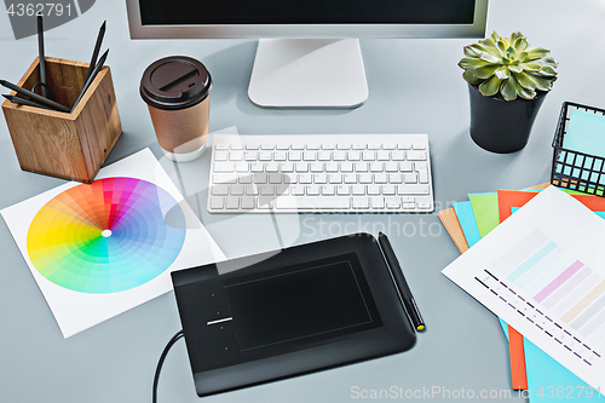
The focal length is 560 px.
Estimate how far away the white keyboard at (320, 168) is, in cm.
89.8
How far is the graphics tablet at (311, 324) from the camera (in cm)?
74.8
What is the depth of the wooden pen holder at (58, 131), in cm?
86.9
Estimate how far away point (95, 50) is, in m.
0.87
